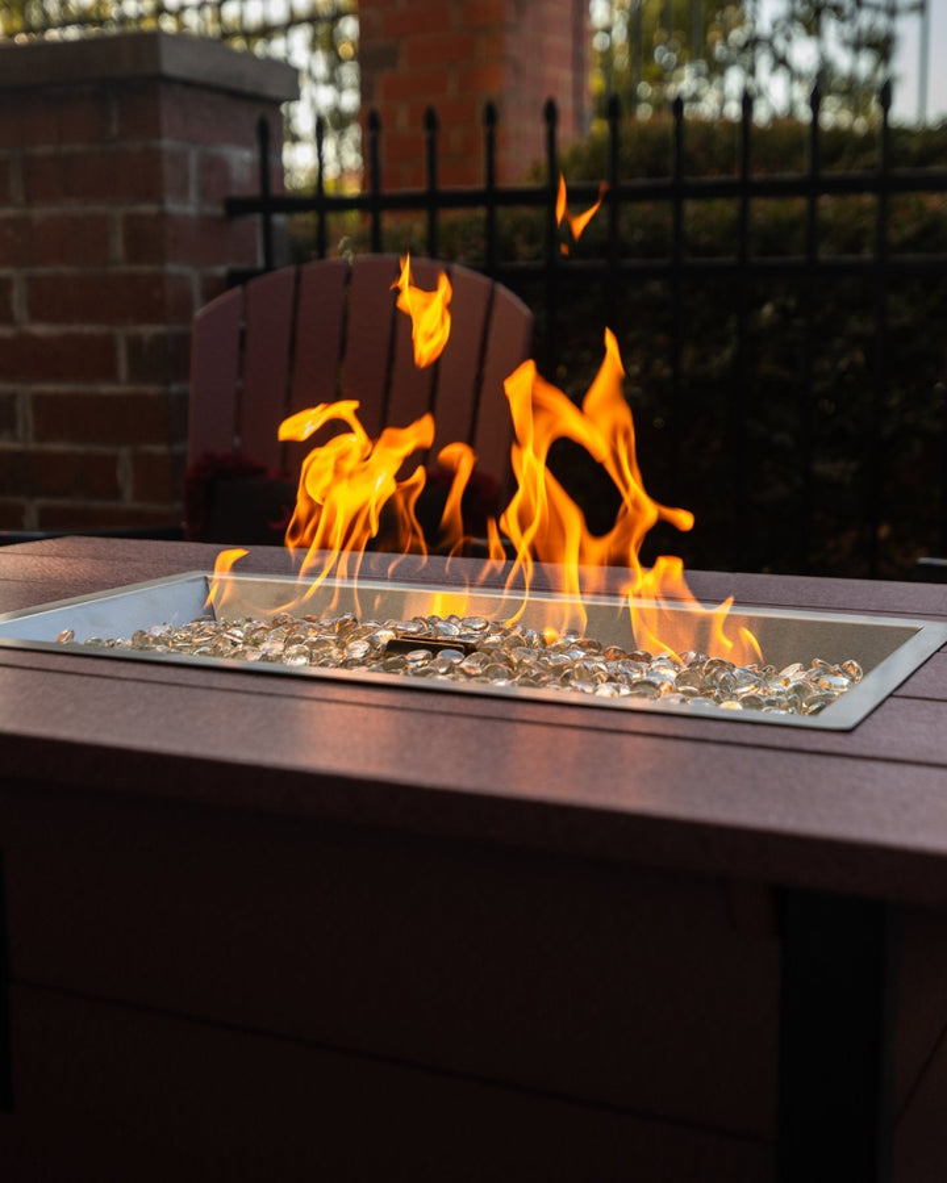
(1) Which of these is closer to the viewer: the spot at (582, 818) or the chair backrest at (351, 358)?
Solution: The spot at (582, 818)
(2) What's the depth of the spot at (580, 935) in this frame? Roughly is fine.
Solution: 2.0 metres
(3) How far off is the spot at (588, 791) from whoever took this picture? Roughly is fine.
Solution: 1.9 metres
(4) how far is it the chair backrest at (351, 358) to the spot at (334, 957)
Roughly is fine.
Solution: 1.7 metres
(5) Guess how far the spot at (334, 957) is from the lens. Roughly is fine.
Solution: 2.0 metres
